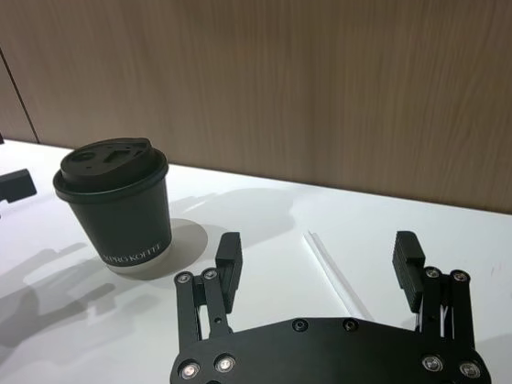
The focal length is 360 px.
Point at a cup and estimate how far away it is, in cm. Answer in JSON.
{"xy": [120, 210], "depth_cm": 28.3}
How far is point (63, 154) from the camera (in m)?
0.555
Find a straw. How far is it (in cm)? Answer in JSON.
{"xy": [334, 273], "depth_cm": 32.6}
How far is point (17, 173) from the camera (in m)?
0.318
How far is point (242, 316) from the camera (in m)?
0.289
